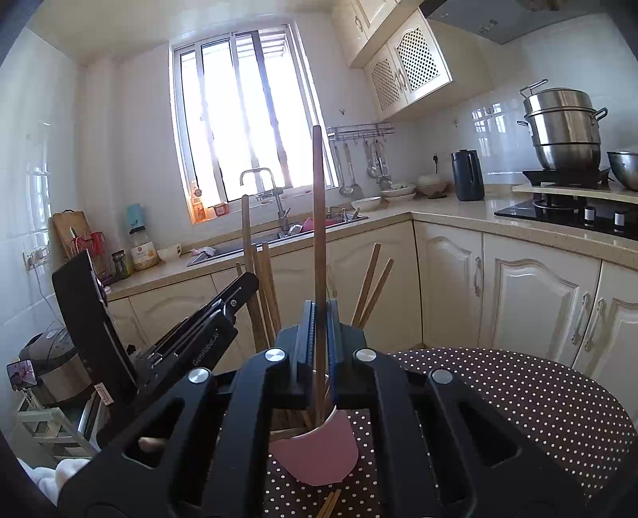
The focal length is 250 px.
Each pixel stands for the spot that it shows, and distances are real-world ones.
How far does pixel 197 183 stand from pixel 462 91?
1620 mm

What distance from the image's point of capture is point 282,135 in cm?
149.1

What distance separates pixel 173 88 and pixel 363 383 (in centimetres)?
186.4

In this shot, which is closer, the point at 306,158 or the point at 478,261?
the point at 478,261

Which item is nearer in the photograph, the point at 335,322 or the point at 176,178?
the point at 335,322

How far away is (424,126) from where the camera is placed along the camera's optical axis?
1.461m

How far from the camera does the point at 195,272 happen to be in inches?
33.97

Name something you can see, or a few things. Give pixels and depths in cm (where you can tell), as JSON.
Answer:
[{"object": "steel steamer pot", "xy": [564, 127]}, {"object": "polka-dot table", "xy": [498, 398], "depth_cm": 18.9}, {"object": "sink", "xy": [279, 235]}, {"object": "dark kettle", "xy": [466, 175], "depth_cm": 91.5}, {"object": "long upright chopstick", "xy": [317, 218]}, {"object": "pink cup", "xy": [315, 454], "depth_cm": 13.6}]

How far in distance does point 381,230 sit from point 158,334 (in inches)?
42.28

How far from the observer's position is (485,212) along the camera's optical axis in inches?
27.02

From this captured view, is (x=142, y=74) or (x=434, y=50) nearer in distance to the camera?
(x=434, y=50)

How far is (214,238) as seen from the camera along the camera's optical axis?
1381mm

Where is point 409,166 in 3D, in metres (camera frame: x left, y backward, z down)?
(-0.619, -1.567, -0.549)

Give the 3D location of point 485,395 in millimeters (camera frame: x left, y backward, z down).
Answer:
(-199, -203, 181)

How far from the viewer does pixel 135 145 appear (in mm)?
1146

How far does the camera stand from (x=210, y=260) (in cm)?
93.6

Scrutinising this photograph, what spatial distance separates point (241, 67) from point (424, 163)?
147.3cm

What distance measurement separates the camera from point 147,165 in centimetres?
119.8
